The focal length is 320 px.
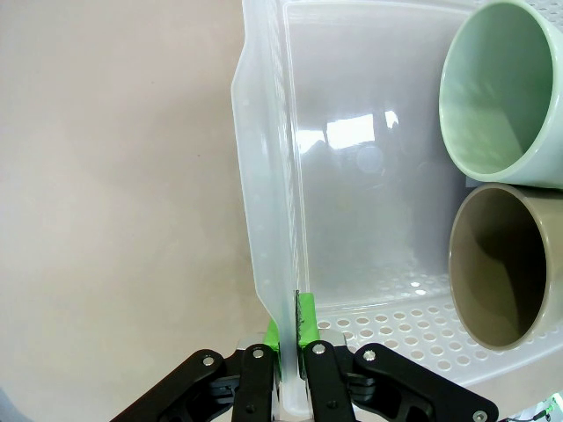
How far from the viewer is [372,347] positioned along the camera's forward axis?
9.8 cm

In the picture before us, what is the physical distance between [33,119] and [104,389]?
249 millimetres

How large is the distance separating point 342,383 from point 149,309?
0.169m

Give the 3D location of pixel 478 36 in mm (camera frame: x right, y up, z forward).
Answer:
(104, 94, 125)

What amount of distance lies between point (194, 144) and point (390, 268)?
14.0 centimetres

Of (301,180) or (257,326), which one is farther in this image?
(257,326)

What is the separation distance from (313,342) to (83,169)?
0.177 m

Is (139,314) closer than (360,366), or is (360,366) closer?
(360,366)

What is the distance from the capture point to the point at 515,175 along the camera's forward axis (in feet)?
0.347

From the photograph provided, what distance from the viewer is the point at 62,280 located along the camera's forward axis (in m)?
0.207

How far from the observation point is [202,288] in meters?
0.201

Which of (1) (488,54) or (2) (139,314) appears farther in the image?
(2) (139,314)

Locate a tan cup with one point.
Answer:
[506, 265]

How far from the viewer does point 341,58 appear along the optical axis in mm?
157

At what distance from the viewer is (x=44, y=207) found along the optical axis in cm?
19.0

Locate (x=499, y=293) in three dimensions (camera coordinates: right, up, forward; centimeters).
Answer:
(12.9, -4.6, 15.5)

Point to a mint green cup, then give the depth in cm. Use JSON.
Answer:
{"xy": [506, 88], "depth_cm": 14.2}

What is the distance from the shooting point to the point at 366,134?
169 millimetres

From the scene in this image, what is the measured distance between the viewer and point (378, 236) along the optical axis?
18.6cm
